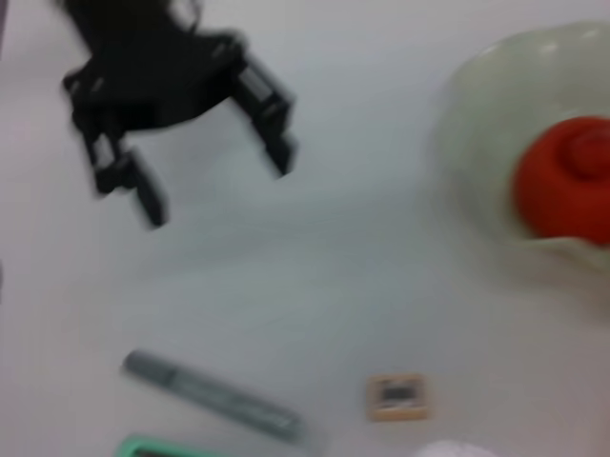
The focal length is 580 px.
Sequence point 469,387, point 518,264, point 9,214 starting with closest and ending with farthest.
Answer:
1. point 469,387
2. point 518,264
3. point 9,214

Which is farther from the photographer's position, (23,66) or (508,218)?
(23,66)

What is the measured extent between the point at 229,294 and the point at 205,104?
0.424 ft

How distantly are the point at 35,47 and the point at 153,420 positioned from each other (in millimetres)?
372

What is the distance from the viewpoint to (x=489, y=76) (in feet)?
1.314

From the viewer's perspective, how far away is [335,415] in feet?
1.055

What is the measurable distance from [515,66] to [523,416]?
9.36 inches

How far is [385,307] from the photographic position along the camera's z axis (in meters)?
0.358

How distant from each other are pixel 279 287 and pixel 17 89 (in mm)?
303

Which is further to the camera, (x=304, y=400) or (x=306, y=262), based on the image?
(x=306, y=262)

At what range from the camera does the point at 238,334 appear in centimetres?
35.3

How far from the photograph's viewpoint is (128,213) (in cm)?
41.2

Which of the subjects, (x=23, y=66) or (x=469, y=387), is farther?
(x=23, y=66)

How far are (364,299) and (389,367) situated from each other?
0.046m

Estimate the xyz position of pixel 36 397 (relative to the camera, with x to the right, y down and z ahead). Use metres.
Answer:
(-0.159, 0.098, 0.339)

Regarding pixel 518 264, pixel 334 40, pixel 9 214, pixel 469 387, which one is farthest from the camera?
pixel 334 40

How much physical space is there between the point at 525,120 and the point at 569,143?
67 mm

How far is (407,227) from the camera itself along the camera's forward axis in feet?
1.283

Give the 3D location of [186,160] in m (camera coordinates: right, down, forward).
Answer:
(-0.095, -0.053, 0.438)

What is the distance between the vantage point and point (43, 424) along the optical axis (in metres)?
0.329

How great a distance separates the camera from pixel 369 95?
464 mm

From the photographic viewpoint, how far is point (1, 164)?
447 millimetres

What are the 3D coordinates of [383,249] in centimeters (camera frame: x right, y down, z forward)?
(4.8, 1.3, 38.2)
